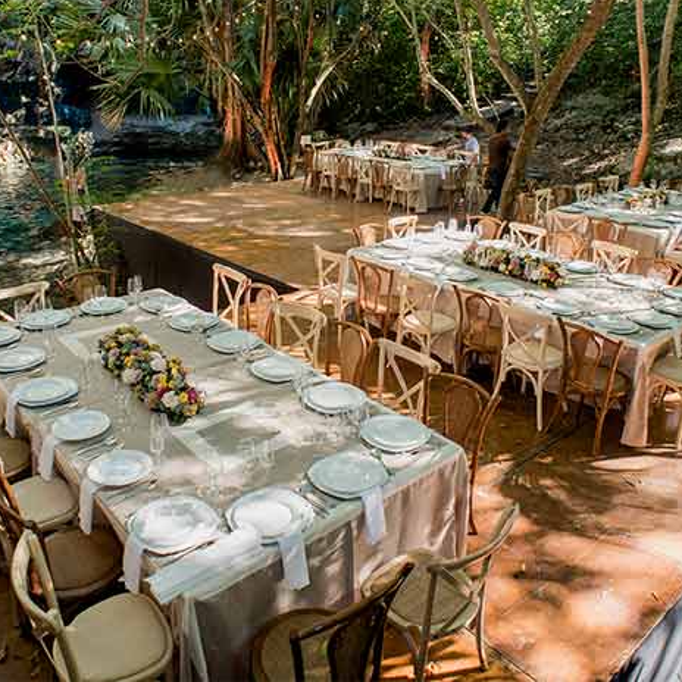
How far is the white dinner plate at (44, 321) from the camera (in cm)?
422.3
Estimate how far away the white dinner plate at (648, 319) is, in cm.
442.8
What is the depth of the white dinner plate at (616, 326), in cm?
435.2
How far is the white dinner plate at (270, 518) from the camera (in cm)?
247.3
